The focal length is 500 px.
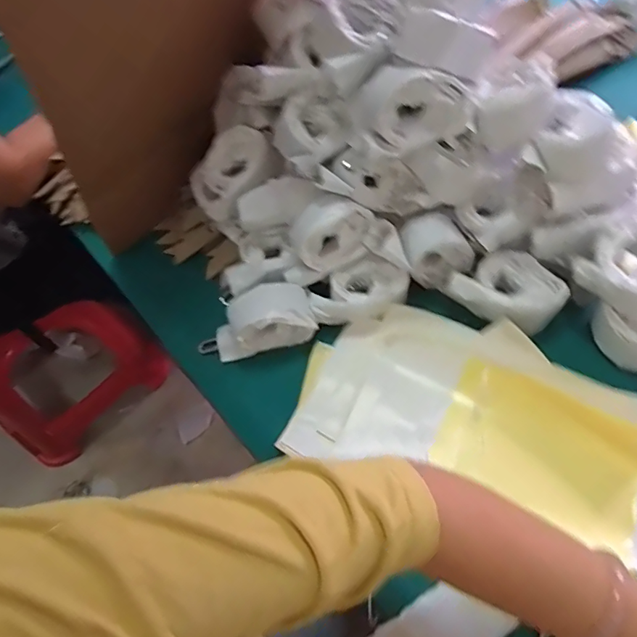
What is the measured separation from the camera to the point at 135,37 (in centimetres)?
46.1

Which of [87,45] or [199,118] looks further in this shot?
[199,118]

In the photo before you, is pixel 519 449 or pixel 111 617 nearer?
pixel 111 617

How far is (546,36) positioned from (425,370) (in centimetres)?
63.5

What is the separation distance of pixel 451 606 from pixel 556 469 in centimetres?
16.0

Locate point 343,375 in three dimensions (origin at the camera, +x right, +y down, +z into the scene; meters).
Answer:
(0.028, 0.063, 0.552)

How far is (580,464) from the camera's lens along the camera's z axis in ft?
1.510

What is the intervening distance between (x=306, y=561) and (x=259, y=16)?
1.876ft

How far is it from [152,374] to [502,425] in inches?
43.58

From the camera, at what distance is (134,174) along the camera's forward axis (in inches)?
24.59

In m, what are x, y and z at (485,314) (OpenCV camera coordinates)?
(0.185, -0.004, 0.552)

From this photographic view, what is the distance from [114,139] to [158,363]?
0.918 m

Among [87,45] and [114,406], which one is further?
[114,406]

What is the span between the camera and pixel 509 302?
0.537 m

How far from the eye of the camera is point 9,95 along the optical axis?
1.046 m

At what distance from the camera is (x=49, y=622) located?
0.563 feet

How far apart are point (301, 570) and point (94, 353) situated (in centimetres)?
149.7

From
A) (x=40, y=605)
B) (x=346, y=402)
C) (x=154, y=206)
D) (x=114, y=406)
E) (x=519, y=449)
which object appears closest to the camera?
(x=40, y=605)

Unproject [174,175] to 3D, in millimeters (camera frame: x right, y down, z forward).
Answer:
(-200, -198, 691)

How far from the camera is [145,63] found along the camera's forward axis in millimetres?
497

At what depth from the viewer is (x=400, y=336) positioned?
0.560 m

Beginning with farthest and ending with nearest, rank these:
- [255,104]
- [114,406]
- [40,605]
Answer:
[114,406], [255,104], [40,605]

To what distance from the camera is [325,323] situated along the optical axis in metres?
0.577
